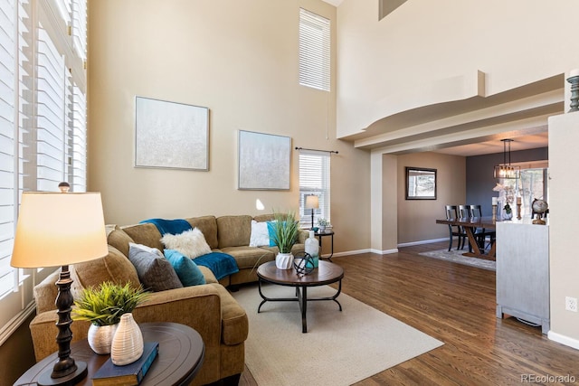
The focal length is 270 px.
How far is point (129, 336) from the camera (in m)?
1.04
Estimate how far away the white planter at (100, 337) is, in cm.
112.1
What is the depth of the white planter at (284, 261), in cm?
282.6
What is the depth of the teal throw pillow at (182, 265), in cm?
202.3
